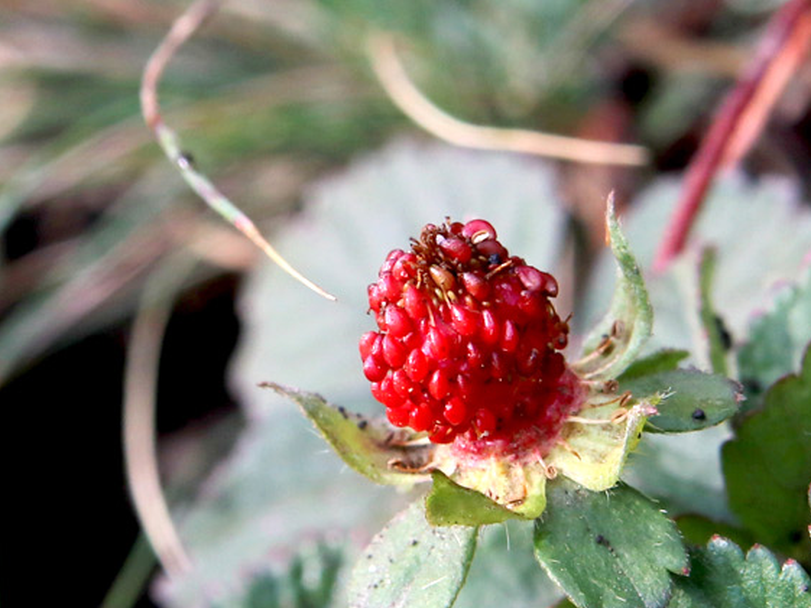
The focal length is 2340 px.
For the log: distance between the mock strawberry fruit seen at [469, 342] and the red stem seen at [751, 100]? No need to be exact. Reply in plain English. Around 6 centimeters, point to point.
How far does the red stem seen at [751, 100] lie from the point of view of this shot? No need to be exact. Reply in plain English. Depth: 17 centimeters.
